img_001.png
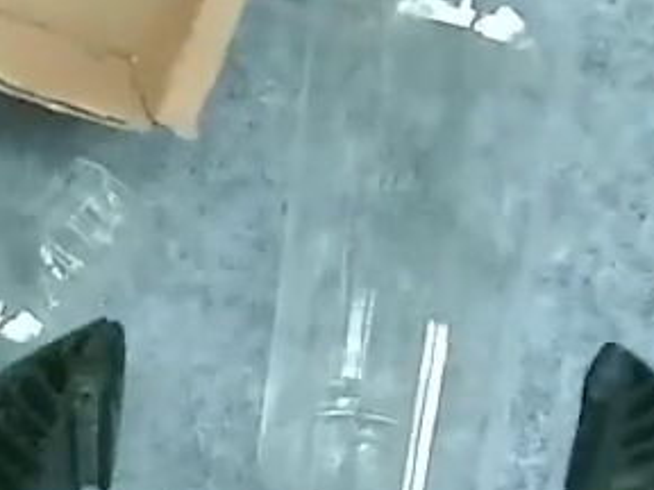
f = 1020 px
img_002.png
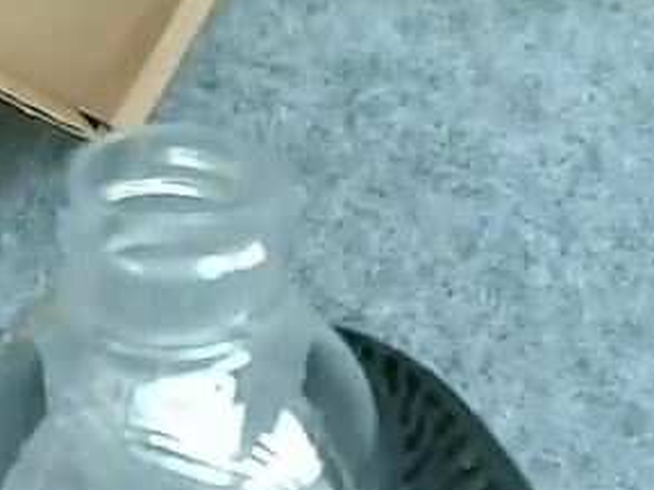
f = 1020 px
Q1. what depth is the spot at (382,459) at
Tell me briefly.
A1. Roughly 0.105 m from the viewpoint.

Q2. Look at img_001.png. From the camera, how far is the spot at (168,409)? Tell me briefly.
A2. It's about 0.204 m away.

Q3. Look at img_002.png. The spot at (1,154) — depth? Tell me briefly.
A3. The depth is 0.226 m.

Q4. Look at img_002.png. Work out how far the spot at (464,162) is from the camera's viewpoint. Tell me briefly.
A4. The spot at (464,162) sits about 0.255 m away.

